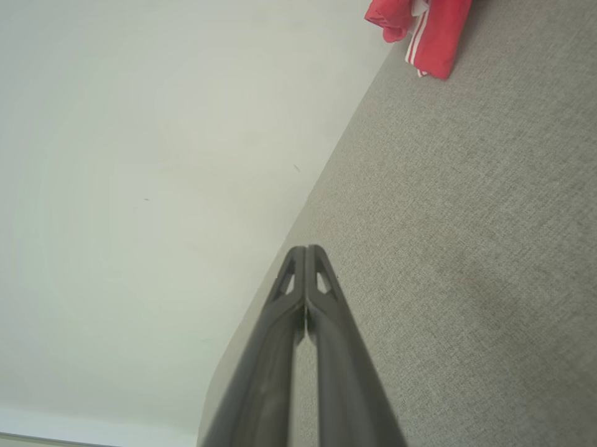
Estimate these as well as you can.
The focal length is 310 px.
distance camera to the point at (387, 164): 30.2 cm
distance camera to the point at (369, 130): 38.6 cm
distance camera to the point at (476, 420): 12.8 cm
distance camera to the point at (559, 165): 13.6 cm
